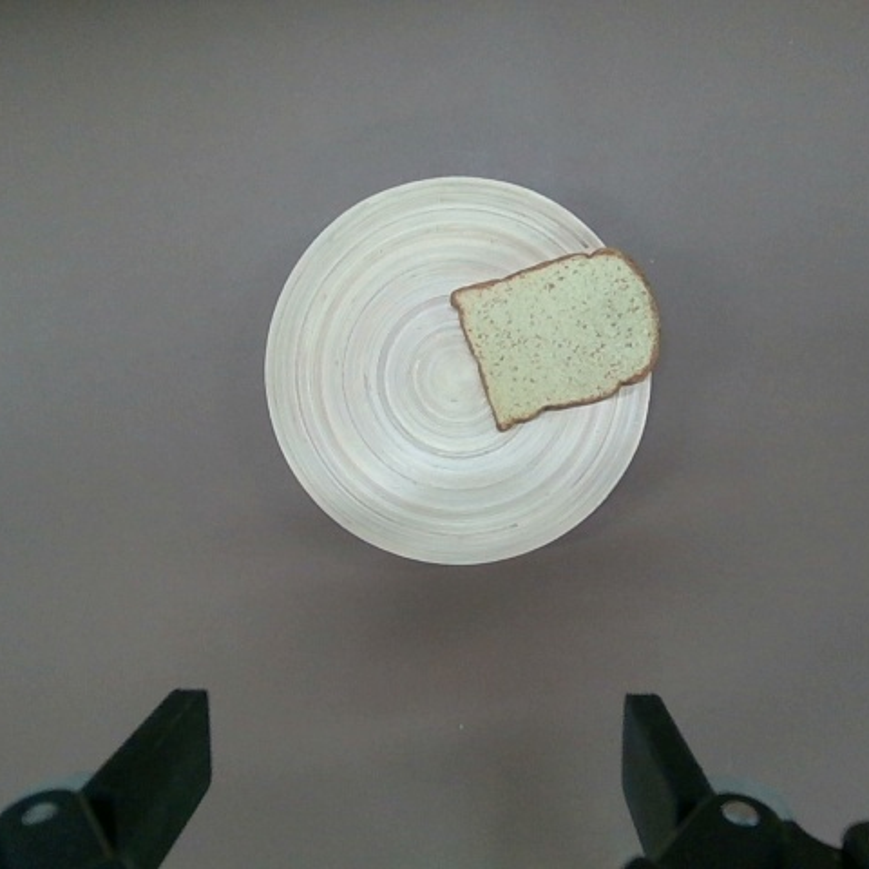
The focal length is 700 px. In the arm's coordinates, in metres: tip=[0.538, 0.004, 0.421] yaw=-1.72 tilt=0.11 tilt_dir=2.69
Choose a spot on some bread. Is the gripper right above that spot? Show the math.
Bread: pixel (563, 330)
Going straight down, the gripper lands at: (467, 421)
Error right in the picture ≈ 0.075 m
Error up in the picture ≈ 0.074 m
Picture right, in the arm's axes = (cos(yaw), sin(yaw)) = (cos(-1.72), sin(-1.72)) = (-0.149, -0.989)
Picture up, in the arm's axes = (-sin(yaw), cos(yaw)) = (0.989, -0.149)
Move = error right × picture right + error up × picture up = 0.075 × (-0.149, -0.989) + 0.074 × (0.989, -0.149) = (0.062, -0.085) m
New position = tip + move = (0.538, 0.004) + (0.062, -0.085) = (0.600, -0.081) m
Length of the move = √(0.062² + (-0.085)²) = 0.105 m
Lined up (within 0.02 m)? 0.105 ≥ 0.02, so no
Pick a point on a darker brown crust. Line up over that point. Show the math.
Darker brown crust: pixel (605, 252)
Going straight down, the gripper lands at: (467, 421)
Error right in the picture ≈ 0.103 m
Error up in the picture ≈ 0.130 m
Picture right, in the arm's axes = (cos(yaw), sin(yaw)) = (cos(-1.72), sin(-1.72)) = (-0.149, -0.989)
Picture up, in the arm's axes = (-sin(yaw), cos(yaw)) = (0.989, -0.149)
Move = error right × picture right + error up × picture up = 0.103 × (-0.149, -0.989) + 0.130 × (0.989, -0.149) = (0.113, -0.121) m
New position = tip + move = (0.538, 0.004) + (0.113, -0.121) = (0.651, -0.117) m
Length of the move = √(0.113² + (-0.121)²) = 0.166 m
Lined up already (within 0.02 m)? 0.166 ≥ 0.02, so no
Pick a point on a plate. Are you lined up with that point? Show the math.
Plate: pixel (391, 442)
Going straight down, the gripper lands at: (467, 421)
Error right in the picture ≈ -0.062 m
Error up in the picture ≈ -0.015 m
Picture right, in the arm's axes = (cos(yaw), sin(yaw)) = (cos(-1.72), sin(-1.72)) = (-0.149, -0.989)
Picture up, in the arm's axes = (-sin(yaw), cos(yaw)) = (0.989, -0.149)
Move = error right × picture right + error up × picture up = -0.062 × (-0.149, -0.989) + (-0.015) × (0.989, -0.149) = (-0.006, 0.064) m
New position = tip + move = (0.538, 0.004) + (-0.006, 0.064) = (0.532, 0.068) m
Length of the move = √((-0.006)² + 0.064²) = 0.064 m
Lined up (within 0.02 m)? 0.064 ≥ 0.02, so no
